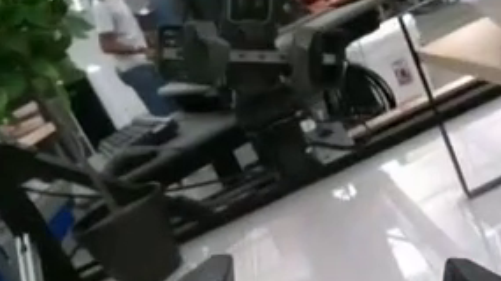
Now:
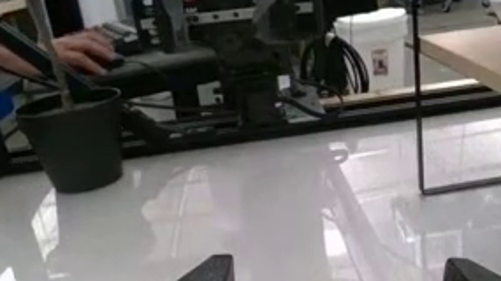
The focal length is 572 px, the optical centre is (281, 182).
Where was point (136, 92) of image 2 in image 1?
[175, 176]
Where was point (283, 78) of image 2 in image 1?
[306, 122]
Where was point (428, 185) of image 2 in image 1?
[475, 183]
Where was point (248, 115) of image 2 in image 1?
[282, 168]
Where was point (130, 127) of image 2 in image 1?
[178, 213]
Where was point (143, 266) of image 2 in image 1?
out of view
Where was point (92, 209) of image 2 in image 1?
out of view
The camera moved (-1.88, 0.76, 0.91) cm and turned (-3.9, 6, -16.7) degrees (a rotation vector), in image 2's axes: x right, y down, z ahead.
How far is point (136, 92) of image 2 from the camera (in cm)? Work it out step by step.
In image 1: (175, 176)
Lens distortion: small
Without the rotation = (175, 176) rotated by (3.9, -6, 16.7) degrees = (124, 97)
Parallax in x = 124 - 136 = -12 px
Pixels from centre = 124 - 281 = -157 px
Depth = (focal length × move right - pixels from centre × move ahead) / parallax = (572 × (-1.88) - (-157) × 0.91) / (-12) = (-1075.36 - (-142.87)) / (-12) = -932.49 / (-12) = 77.7 cm
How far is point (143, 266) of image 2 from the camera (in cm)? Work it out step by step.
In image 1: out of view, so can't triangulate
Estimated depth ≈ 48.1 cm
